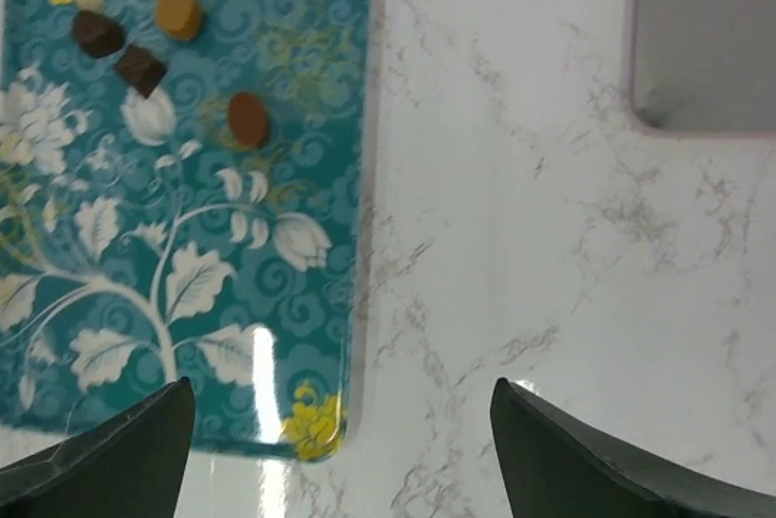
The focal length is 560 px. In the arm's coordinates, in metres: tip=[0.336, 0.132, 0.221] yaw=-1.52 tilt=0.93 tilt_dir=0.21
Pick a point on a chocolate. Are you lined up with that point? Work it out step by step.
Chocolate: at (137, 65)
Spot straight below the gripper: (414, 366)
Gap right in the picture ≈ -0.177 m
Gap up in the picture ≈ 0.199 m
Picture right, in the arm's axes = (cos(yaw), sin(yaw)) = (cos(-1.52), sin(-1.52)) = (0.051, -0.999)
Picture up, in the arm's axes = (-sin(yaw), cos(yaw)) = (0.999, 0.051)
Move = gap right × picture right + gap up × picture up = -0.177 × (0.051, -0.999) + 0.199 × (0.999, 0.051) = (0.190, 0.187) m
Goal = tip + move = (0.336, 0.132) + (0.190, 0.187) = (0.526, 0.319) m
Distance to move = √(0.190² + 0.187²) = 0.267 m
Lined up (within 0.02 m)? 0.267 ≥ 0.02, so no
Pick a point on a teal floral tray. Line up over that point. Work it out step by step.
Teal floral tray: at (163, 252)
Spot straight below the gripper: (414, 366)
Gap right in the picture ≈ -0.168 m
Gap up in the picture ≈ 0.078 m
Picture right, in the arm's axes = (cos(yaw), sin(yaw)) = (cos(-1.52), sin(-1.52)) = (0.051, -0.999)
Picture up, in the arm's axes = (-sin(yaw), cos(yaw)) = (0.999, 0.051)
Move = gap right × picture right + gap up × picture up = -0.168 × (0.051, -0.999) + 0.078 × (0.999, 0.051) = (0.069, 0.172) m
Goal = tip + move = (0.336, 0.132) + (0.069, 0.172) = (0.405, 0.304) m
Distance to move = √(0.069² + 0.172²) = 0.185 m
Lined up before the move (within 0.02 m)? 0.185 ≥ 0.02, so no
